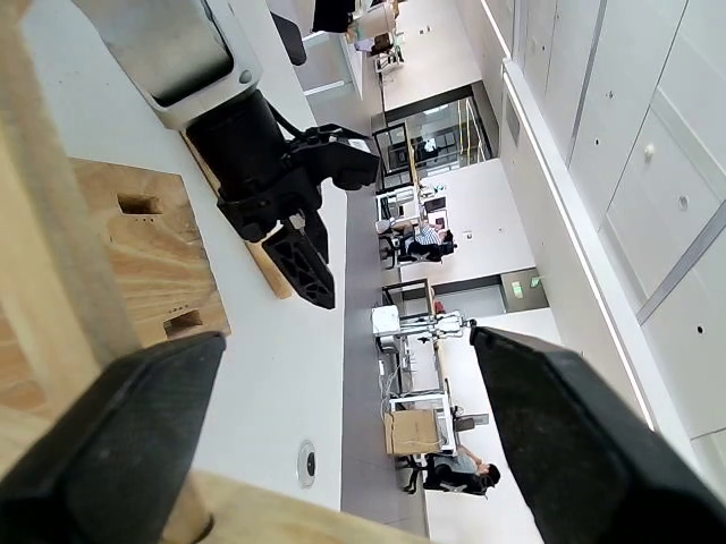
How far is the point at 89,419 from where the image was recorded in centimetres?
5.5

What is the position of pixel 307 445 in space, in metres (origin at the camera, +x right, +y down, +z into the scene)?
(-0.057, 0.166, 0.395)

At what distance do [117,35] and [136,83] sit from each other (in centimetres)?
1.9

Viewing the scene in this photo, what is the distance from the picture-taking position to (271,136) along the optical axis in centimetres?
19.7

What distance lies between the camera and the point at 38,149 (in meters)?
0.072

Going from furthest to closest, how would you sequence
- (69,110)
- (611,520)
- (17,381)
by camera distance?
1. (69,110)
2. (17,381)
3. (611,520)

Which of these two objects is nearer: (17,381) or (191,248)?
(17,381)

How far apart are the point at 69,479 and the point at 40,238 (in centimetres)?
5.2

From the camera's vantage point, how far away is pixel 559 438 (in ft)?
0.205

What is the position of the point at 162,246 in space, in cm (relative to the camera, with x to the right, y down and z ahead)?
(-11.6, -3.3, 20.6)

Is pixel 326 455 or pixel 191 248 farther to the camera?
pixel 326 455

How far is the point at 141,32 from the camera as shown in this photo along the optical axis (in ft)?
0.467

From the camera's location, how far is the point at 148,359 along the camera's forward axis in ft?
0.219

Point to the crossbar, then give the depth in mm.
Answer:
(44, 283), 73 mm

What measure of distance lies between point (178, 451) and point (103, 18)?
171 millimetres

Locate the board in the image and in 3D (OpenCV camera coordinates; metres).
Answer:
(146, 260), at (-0.117, -0.023, 0.193)

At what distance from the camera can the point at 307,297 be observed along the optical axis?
0.811 feet

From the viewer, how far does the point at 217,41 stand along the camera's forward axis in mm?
154
